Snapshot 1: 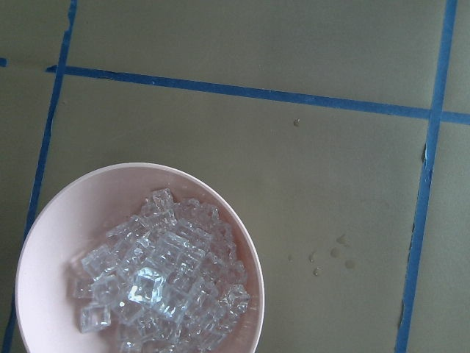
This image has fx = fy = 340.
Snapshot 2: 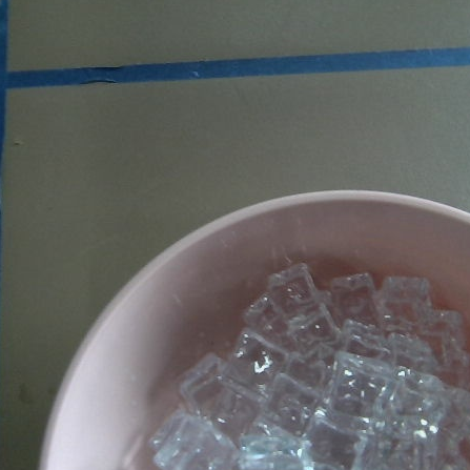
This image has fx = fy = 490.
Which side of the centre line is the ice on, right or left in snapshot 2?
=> Right.
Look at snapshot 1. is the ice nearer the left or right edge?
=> Left.
